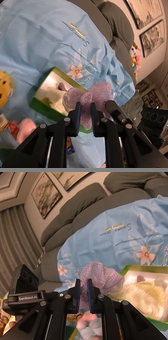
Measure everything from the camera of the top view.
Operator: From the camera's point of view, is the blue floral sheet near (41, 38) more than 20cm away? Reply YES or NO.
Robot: YES
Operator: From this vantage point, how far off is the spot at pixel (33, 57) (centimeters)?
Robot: 26.8cm
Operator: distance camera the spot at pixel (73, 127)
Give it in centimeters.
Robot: 7.0cm
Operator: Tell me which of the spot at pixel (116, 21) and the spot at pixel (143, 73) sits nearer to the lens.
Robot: the spot at pixel (116, 21)
